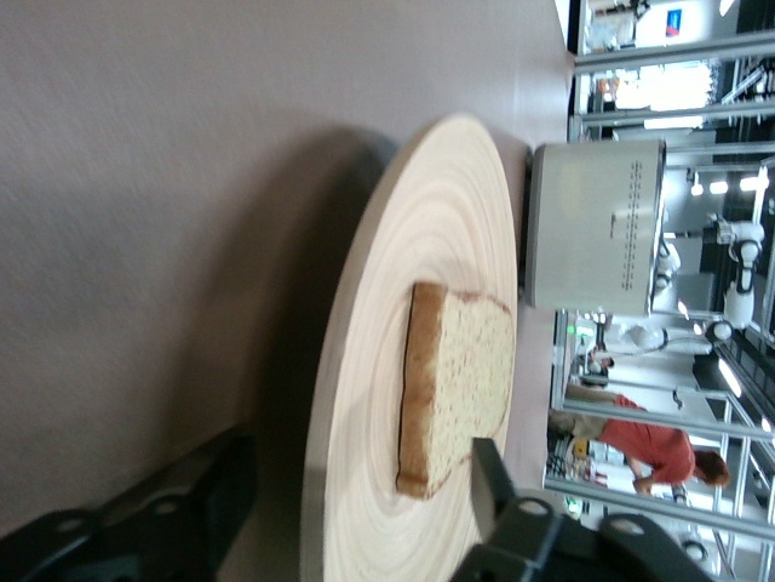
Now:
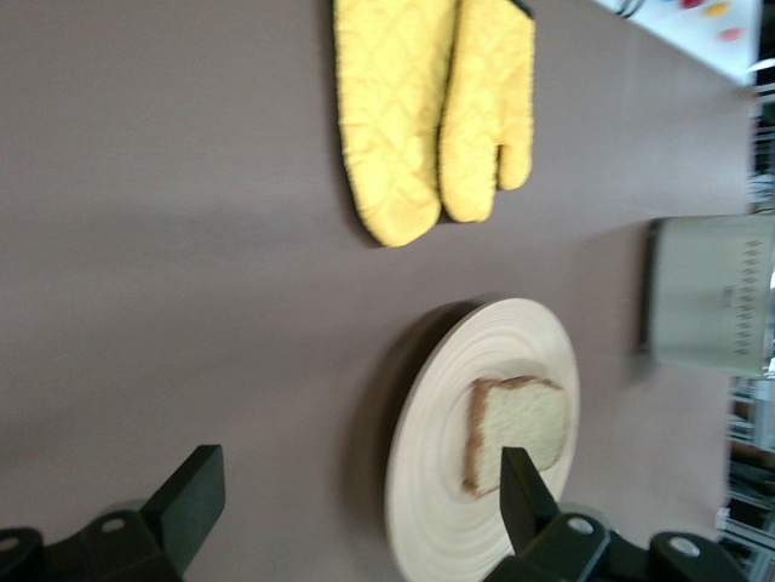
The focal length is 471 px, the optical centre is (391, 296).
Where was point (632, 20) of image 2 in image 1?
out of view
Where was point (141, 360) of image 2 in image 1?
out of view
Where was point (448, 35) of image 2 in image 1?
out of view
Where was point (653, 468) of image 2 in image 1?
[520, 432]
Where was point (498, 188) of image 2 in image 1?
out of view
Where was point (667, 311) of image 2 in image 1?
[548, 247]
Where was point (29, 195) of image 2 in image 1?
out of view
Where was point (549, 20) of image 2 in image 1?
out of view
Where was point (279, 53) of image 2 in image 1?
out of view
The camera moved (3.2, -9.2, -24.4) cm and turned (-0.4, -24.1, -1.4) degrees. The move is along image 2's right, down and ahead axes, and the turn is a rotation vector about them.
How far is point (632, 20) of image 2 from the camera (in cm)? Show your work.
In image 1: out of view, so can't triangulate
Depth: about 69.6 cm
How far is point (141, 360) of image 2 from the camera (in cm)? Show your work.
In image 1: out of view, so can't triangulate
Depth: about 27.5 cm
